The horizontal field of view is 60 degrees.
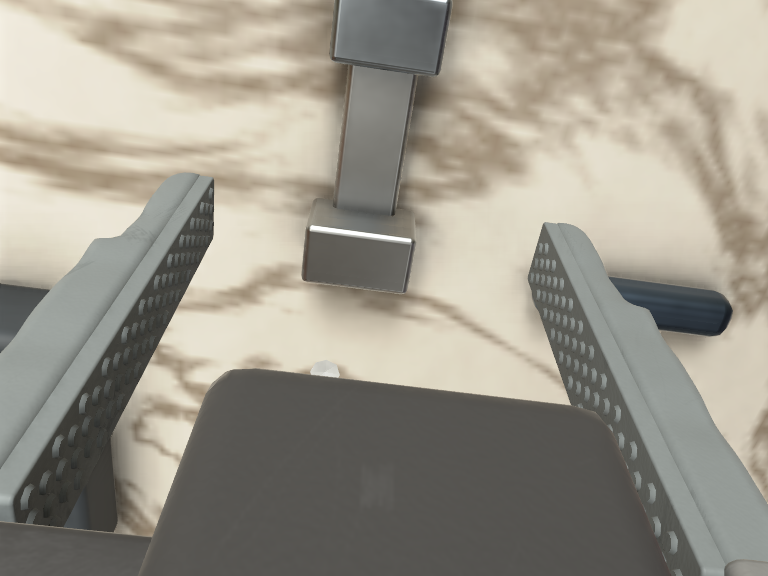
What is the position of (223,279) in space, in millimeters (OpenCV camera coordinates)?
(-83, -4, 347)

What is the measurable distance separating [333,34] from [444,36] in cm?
4.2

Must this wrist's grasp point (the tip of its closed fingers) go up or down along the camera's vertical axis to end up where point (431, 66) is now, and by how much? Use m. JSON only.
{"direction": "up", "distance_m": 0.071}

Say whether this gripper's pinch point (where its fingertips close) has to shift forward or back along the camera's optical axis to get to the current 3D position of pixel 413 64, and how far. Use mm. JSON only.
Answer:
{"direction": "forward", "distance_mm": 90}

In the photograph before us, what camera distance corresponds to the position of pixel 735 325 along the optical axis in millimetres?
357

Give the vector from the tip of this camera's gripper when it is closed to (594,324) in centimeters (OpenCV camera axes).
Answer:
(4.2, 2.2, -4.2)

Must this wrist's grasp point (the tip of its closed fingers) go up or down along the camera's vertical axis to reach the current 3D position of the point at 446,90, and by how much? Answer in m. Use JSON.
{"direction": "up", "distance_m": 0.073}

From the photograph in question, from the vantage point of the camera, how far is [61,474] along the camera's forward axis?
8.7 cm

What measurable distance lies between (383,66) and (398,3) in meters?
0.023

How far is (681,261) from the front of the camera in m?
0.338

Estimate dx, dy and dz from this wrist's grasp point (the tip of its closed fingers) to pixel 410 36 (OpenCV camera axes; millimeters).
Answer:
(12, -80, 84)

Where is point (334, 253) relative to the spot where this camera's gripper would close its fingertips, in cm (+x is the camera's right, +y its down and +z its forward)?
(-2.0, -0.1, 13.2)

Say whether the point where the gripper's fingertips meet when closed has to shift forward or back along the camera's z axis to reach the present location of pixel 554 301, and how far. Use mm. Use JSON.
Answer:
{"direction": "back", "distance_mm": 21}

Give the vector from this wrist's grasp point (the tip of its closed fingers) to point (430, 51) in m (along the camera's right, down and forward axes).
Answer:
(0.020, -0.076, 0.087)

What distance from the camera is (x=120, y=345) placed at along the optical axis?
107 millimetres

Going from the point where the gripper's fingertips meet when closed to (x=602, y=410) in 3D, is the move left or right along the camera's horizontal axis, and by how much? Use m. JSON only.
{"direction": "right", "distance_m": 0.039}

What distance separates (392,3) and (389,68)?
0.077ft

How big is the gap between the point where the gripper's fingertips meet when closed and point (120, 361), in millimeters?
79

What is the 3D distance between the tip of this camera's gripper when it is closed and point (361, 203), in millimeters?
146

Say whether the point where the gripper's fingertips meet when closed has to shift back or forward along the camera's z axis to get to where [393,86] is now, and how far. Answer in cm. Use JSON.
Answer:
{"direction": "forward", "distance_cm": 11.6}
